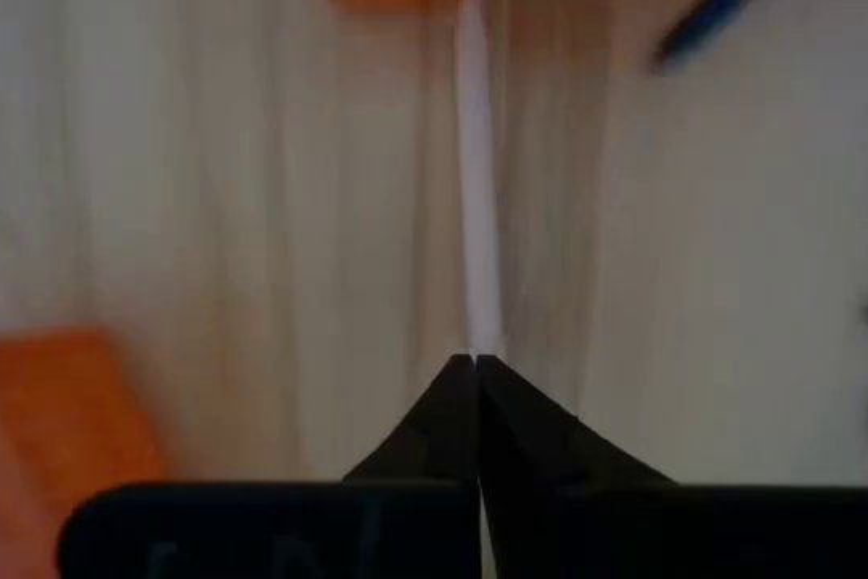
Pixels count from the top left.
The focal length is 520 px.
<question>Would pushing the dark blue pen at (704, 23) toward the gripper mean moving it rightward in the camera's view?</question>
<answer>No.</answer>
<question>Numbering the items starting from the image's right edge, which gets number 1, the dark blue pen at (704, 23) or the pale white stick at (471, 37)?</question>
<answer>The dark blue pen.</answer>
